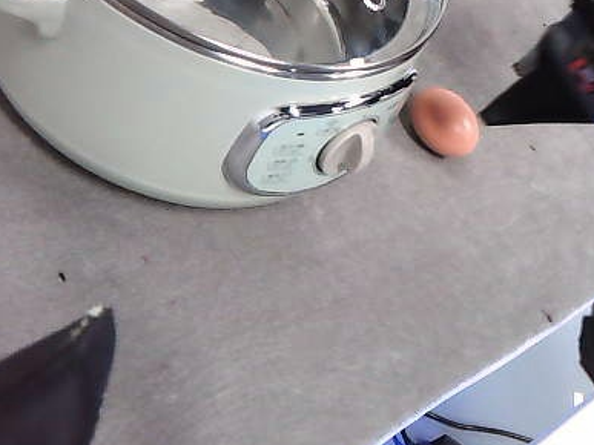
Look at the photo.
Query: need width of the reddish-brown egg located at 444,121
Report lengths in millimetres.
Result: Roughly 58 millimetres.
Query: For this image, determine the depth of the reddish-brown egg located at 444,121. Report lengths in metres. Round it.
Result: It's roughly 0.52 metres from the lens.
